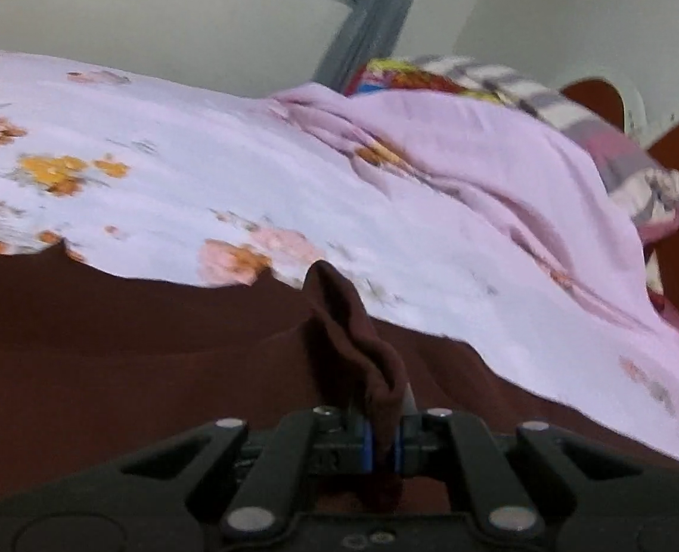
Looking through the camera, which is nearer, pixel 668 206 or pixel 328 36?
pixel 668 206

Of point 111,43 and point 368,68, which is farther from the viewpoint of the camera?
point 111,43

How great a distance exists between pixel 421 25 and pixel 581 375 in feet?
5.49

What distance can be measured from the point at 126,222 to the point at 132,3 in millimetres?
1400

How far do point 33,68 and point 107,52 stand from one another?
0.86 metres

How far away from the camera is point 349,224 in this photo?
0.46 m

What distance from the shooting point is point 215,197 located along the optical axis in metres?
0.40

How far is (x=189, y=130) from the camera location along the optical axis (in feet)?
1.78

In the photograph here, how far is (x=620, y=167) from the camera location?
2.139ft

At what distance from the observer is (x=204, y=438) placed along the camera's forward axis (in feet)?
0.29

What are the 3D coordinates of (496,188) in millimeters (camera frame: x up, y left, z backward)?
(126, -221, -600)

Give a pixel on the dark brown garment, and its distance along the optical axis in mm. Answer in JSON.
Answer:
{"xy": [97, 360], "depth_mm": 181}

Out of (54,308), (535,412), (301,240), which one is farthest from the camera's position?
(301,240)

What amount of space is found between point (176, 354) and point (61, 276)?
86 mm

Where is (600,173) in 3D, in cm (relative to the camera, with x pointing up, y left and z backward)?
(17.8, -43.6, -64.8)

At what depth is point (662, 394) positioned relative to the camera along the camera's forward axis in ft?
1.48

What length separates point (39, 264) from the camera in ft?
0.70

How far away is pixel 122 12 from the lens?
1.21 metres
